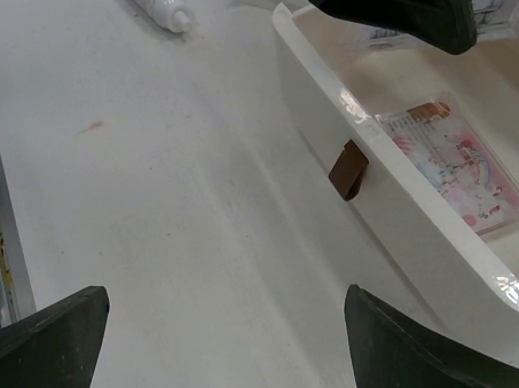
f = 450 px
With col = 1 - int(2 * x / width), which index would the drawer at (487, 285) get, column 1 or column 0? column 0
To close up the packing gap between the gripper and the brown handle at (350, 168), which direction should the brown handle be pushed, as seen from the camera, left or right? left
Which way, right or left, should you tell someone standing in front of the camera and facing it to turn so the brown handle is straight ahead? left
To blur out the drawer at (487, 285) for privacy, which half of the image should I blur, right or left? right
